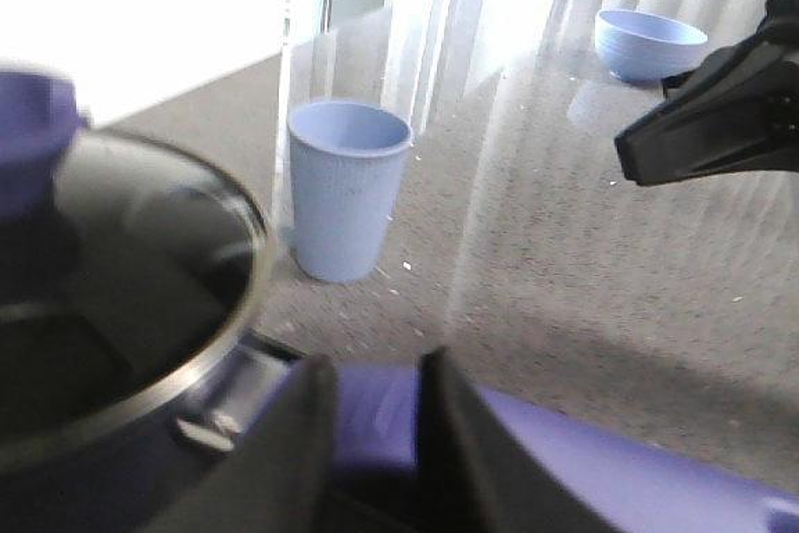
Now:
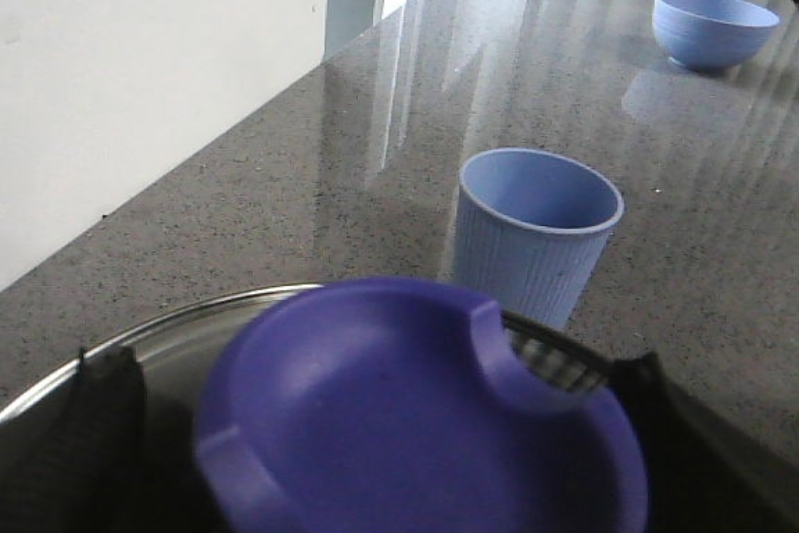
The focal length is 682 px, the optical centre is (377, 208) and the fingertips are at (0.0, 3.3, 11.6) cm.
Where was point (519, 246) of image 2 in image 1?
[318, 165]
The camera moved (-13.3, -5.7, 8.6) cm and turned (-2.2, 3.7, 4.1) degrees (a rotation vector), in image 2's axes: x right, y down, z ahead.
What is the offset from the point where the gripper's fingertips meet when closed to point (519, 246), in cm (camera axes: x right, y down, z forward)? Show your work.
In image 1: (318, 165)
Lens distortion: small
Without the rotation = (318, 165) rotated by (2.2, -3.7, -4.1) degrees = (269, 144)
Disparity in x = 269 - 519 = -250 px
Pixels from centre = 269 - 377 = -108 px
Depth = (focal length * move right - pixels from centre * move ahead) / disparity = (682 * (-13.3) - (-108) * 8.6) / (-250) = (-9070.6 - (-928.8)) / (-250) = -8141.8 / (-250) = 32.6 cm
Right of the camera = (x - centre x) * depth / focal length = (519 - 377) * 32.6 / 682 = 6.8 cm
Down from the camera = (y - centre y) * depth / focal length = (246 - 208) * 32.6 / 682 = 1.8 cm
Offset = (right, down, depth) - fingertips = (6.8, 1.8, 32.6) - (0.0, 3.3, 11.6) = (6.8, -1.5, 21.0) cm
Is that point where the fingertips would close? no
